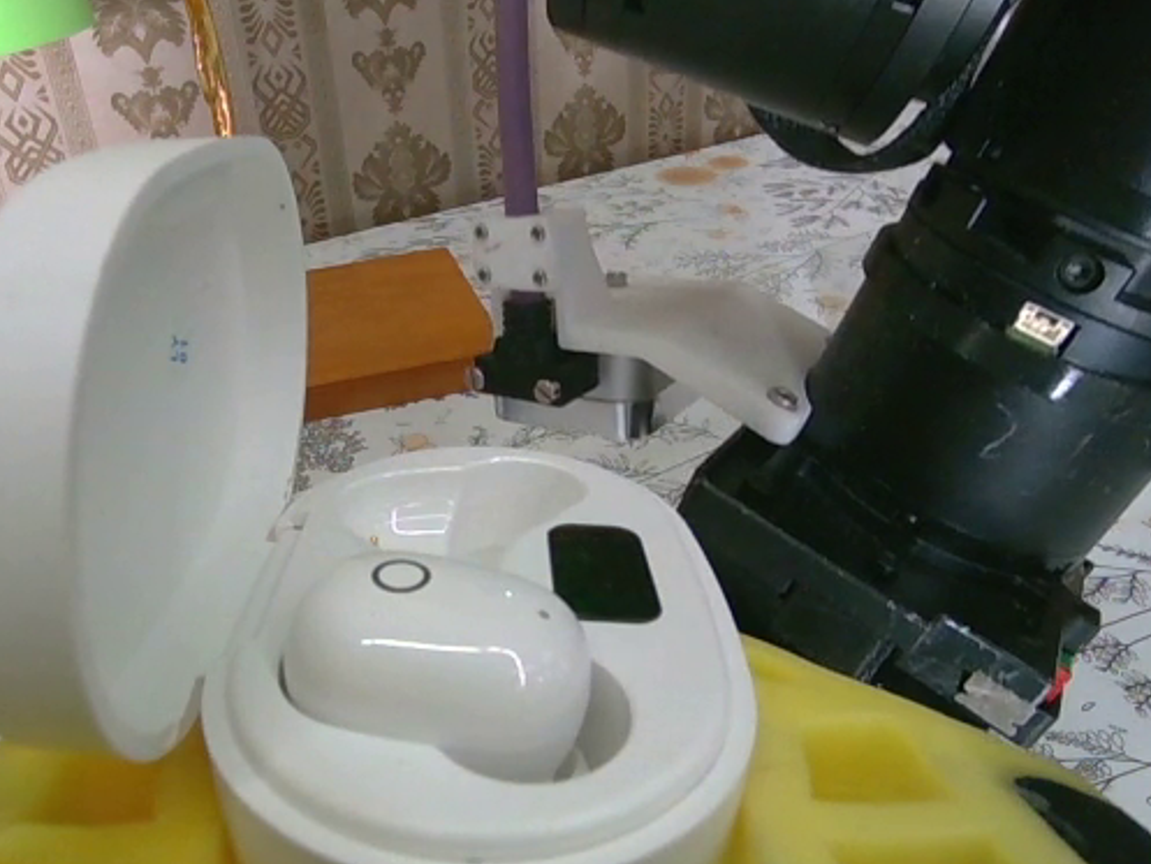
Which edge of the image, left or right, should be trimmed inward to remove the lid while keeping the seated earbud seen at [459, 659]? left
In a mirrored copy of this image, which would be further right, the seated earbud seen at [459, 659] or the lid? the lid
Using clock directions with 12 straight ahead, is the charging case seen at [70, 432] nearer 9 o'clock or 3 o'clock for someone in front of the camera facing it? 3 o'clock
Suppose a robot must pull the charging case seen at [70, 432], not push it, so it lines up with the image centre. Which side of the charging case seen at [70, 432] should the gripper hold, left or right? right
